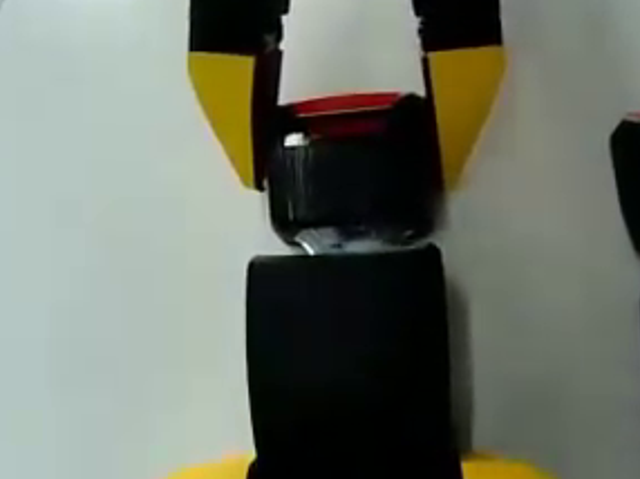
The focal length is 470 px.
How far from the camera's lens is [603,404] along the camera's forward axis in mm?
115

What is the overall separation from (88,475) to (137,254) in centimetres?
8.3

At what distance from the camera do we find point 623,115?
0.470 feet

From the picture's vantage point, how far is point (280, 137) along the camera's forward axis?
141mm

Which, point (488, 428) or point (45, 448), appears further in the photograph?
point (45, 448)

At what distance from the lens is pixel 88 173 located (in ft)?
0.59

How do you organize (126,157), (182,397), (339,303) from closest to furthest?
(339,303) < (182,397) < (126,157)

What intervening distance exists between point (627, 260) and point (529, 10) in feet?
0.36

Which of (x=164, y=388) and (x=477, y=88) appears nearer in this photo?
(x=477, y=88)

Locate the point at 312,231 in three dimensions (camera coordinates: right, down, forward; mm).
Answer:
(-2, -2, 135)

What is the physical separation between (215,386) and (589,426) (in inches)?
4.46

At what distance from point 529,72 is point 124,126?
0.16 meters

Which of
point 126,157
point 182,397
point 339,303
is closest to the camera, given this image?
point 339,303

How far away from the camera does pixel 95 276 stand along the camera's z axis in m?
0.16

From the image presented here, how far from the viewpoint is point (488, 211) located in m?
0.14

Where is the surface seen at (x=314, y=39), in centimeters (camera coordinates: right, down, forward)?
(-0.3, -8.1, 17.9)

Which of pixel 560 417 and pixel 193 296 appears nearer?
pixel 560 417

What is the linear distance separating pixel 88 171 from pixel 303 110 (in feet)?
0.33

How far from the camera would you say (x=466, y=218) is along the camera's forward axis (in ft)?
0.47

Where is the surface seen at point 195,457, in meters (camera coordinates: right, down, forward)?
(-0.039, 0.068, 0.134)

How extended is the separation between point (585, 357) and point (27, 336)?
0.648 feet

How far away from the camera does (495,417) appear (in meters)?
0.12

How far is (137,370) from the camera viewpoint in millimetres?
147
